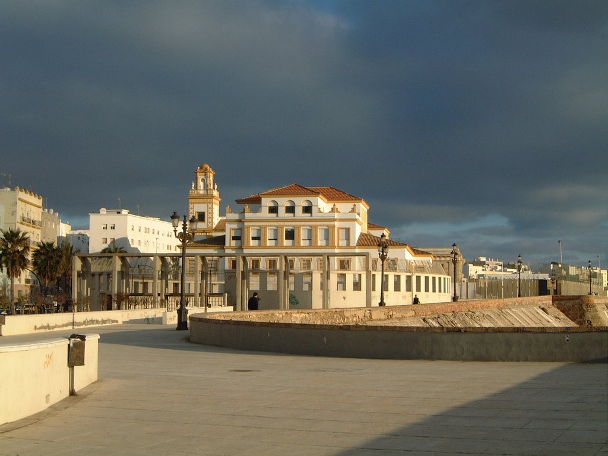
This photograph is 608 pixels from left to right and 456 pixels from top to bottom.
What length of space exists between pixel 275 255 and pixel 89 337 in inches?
2079

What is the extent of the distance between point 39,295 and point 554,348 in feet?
215

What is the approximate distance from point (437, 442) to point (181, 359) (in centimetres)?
937

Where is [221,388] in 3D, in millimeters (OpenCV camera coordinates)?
(-1268, 2467, 10992)

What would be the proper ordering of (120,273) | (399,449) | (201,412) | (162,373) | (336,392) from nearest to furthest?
(399,449)
(201,412)
(336,392)
(162,373)
(120,273)

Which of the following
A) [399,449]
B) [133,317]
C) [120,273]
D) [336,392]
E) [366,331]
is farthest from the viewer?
[120,273]

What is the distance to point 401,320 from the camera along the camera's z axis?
46.3 m

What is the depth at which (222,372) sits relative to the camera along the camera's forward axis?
13.0 metres

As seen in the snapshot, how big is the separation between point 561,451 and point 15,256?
70350 mm

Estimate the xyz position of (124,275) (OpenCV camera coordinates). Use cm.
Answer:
(-1478, 389, 5869)

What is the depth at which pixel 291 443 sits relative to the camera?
7039 mm

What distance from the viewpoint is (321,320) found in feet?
115

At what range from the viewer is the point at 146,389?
10758mm

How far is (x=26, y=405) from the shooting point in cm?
832

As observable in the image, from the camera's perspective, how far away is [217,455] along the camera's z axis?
6574 millimetres

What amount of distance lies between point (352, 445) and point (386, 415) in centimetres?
166

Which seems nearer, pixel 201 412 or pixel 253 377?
pixel 201 412

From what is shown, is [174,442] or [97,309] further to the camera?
[97,309]

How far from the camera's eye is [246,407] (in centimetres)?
920

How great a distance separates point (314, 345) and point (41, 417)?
353 inches

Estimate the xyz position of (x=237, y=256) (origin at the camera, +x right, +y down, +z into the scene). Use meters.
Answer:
(-5.02, 2.14, 54.09)

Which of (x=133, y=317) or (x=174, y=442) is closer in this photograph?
(x=174, y=442)

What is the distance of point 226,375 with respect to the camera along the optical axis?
41.1 feet
